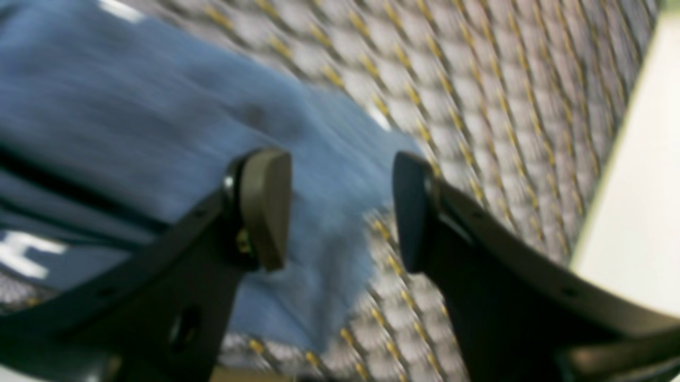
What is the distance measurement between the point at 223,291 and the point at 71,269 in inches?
4.68

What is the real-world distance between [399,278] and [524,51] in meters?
0.206

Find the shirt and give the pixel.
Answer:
(133,117)

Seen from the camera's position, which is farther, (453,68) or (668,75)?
(668,75)

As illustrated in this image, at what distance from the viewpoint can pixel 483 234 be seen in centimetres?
7.0

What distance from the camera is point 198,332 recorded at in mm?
73

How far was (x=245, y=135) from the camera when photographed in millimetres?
169

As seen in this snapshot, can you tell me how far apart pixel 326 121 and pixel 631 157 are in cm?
31.2

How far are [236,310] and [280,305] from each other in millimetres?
26

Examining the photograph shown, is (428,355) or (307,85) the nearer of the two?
(307,85)

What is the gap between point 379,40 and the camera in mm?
193

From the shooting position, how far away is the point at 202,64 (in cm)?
16.1

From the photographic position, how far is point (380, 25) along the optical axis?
0.633 feet

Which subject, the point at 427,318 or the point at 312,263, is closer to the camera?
the point at 312,263

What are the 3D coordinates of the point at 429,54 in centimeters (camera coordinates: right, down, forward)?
(6.3, -9.7, 20.5)

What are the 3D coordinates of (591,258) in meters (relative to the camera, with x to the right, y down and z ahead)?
(0.237, 0.063, 0.272)

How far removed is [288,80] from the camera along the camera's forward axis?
17.2cm

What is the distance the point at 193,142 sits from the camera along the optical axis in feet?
0.530
